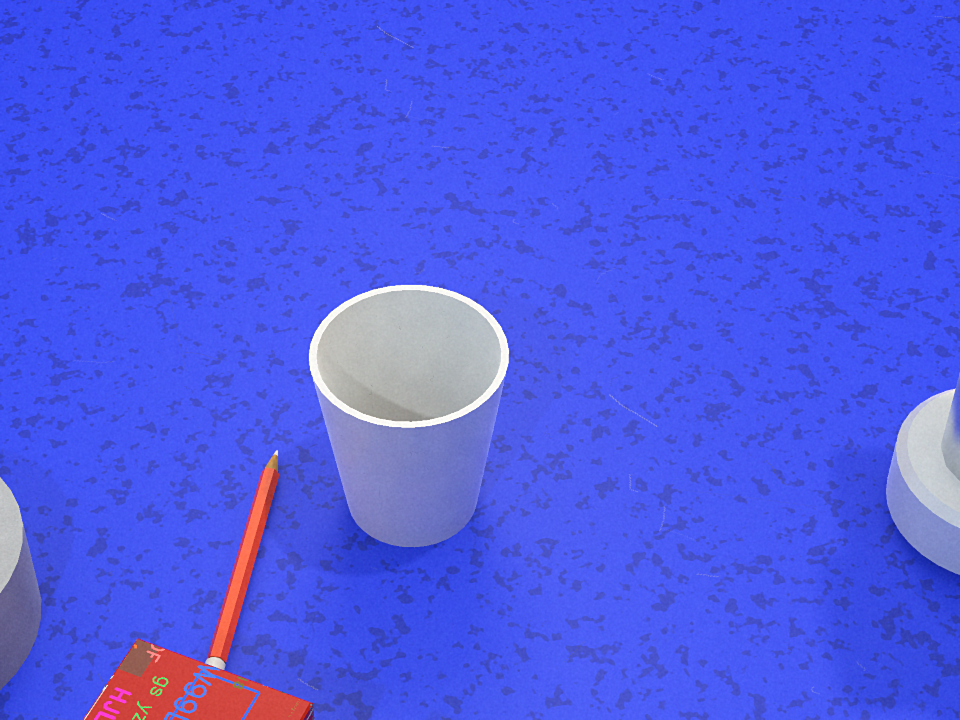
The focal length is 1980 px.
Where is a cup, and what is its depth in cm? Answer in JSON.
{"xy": [410, 380], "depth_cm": 83.9}
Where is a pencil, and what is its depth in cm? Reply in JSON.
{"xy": [243, 565], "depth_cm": 81.1}
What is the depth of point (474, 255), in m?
0.954
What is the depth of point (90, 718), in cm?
67.6
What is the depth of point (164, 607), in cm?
80.5
